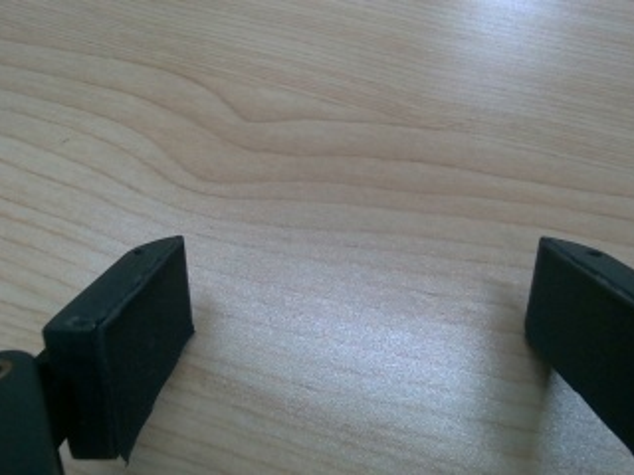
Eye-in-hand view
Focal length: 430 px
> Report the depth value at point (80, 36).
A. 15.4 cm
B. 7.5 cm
A. 15.4 cm
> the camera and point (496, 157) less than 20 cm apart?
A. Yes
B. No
A. Yes
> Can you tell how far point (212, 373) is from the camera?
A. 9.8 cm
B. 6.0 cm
A. 9.8 cm
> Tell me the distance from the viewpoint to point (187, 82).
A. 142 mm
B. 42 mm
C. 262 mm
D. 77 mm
A. 142 mm
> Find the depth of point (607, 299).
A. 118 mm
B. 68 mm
B. 68 mm
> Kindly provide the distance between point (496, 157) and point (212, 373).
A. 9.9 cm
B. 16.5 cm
A. 9.9 cm
